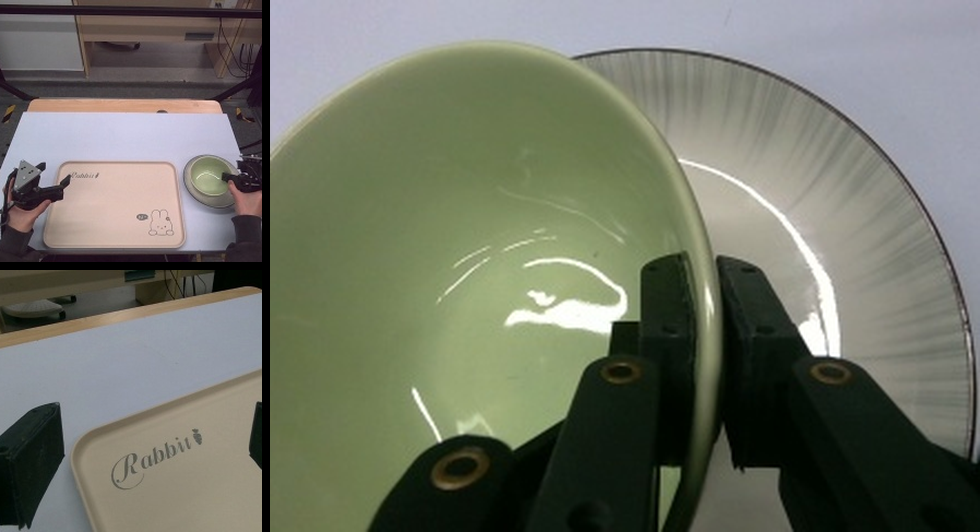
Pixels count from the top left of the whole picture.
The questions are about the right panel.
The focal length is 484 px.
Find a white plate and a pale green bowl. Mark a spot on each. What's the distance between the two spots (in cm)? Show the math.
White plate: pixel (841, 233), depth ≈ 13.3 cm
Pale green bowl: pixel (443, 275), depth ≈ 13.2 cm
Difference in the image plane ≈ 11.0 cm
Depth difference = 13.3 - 13.2 = 0.1 cm
Total distance = sqrt(difference in the image plane^2 + depth difference^2) = sqrt(11.0^2 + 0.1^2) = 11.0 cm
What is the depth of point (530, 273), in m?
0.135
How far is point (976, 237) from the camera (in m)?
0.140
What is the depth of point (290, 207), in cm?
9.6
